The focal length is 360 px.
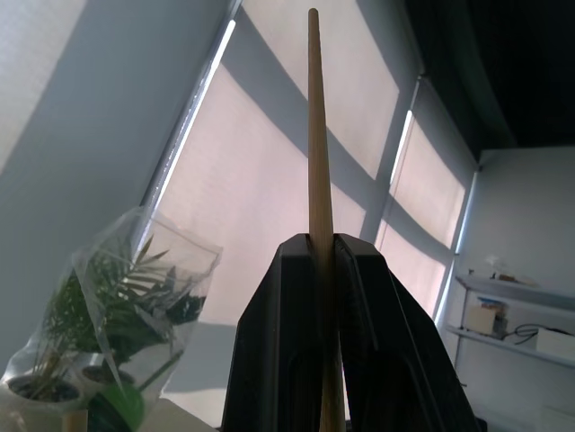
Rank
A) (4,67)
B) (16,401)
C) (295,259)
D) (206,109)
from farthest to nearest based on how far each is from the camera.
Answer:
(206,109), (4,67), (16,401), (295,259)

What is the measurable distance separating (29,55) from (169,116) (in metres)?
0.285

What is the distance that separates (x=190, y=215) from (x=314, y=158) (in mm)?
851

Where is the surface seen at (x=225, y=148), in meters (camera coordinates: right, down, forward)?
(-0.169, -0.190, 0.968)

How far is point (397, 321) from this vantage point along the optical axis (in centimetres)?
6.3

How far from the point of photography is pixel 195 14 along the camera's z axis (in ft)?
2.811

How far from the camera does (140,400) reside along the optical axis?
441mm

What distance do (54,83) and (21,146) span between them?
0.132m

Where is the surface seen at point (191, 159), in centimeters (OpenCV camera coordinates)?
(-24.3, -14.7, 89.9)

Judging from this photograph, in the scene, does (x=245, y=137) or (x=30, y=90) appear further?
(x=245, y=137)

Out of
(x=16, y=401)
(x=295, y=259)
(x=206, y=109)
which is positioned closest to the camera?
(x=295, y=259)

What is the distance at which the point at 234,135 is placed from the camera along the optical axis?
98.6 cm

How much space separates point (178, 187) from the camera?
2.894 feet

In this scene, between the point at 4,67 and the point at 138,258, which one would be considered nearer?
the point at 138,258

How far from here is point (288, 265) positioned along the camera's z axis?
0.076 metres

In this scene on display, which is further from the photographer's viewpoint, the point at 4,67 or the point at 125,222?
the point at 4,67

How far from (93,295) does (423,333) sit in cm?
41.0

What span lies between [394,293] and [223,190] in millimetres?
937

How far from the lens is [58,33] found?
0.644 m

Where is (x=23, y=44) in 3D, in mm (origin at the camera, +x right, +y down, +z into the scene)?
(-459, -301, 608)

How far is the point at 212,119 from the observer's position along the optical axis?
929 mm

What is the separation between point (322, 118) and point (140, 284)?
0.392 m

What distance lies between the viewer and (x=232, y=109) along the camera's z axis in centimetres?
96.9
